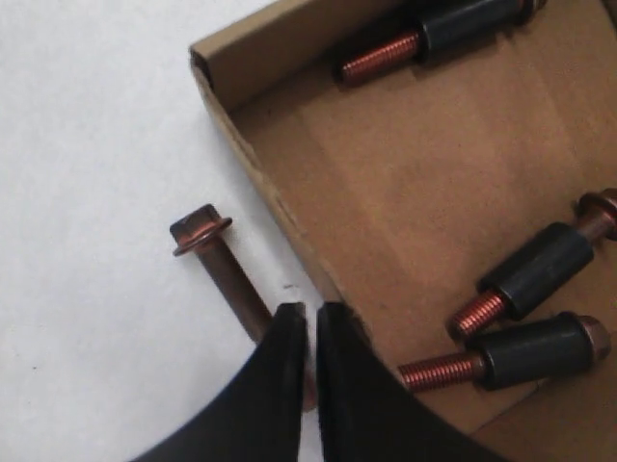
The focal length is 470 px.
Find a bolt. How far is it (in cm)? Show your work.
Position in the image: (198, 231)
Opposite edges: (184, 217), (266, 306)
Size in the image = sqrt((266 - 184)^2 + (306 - 217)^2) = 121 px
Actual size ≈ 3.9 cm
Distance from the camera = focal length * actual size / size in the image = 470 * 3.9 / 121 = 15.1 cm
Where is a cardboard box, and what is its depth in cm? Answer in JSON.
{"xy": [403, 182], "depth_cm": 17.3}
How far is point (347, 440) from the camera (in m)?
0.067
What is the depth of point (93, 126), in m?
0.157
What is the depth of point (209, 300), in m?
0.162
